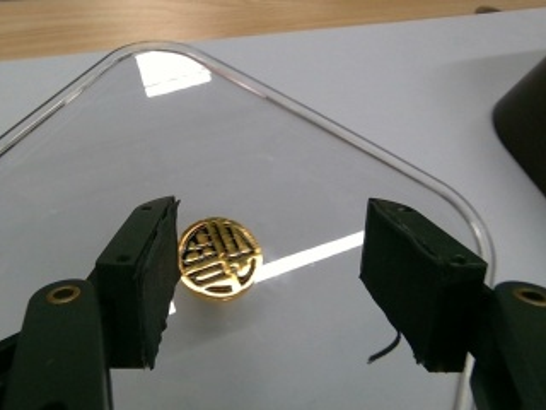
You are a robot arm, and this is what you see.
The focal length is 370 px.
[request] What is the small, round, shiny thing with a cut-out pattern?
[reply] A gold-coloured decorative button or knob
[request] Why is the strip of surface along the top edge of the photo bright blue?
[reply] The strip along the top edge isn't blue; it is light brown with a wood grain.
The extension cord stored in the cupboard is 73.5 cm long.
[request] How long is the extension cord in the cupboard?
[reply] 73.5 cm
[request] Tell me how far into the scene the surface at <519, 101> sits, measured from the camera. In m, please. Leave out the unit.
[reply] 0.263
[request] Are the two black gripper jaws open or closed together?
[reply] Open, with a gap between them
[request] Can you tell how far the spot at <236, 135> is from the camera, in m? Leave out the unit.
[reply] 0.217
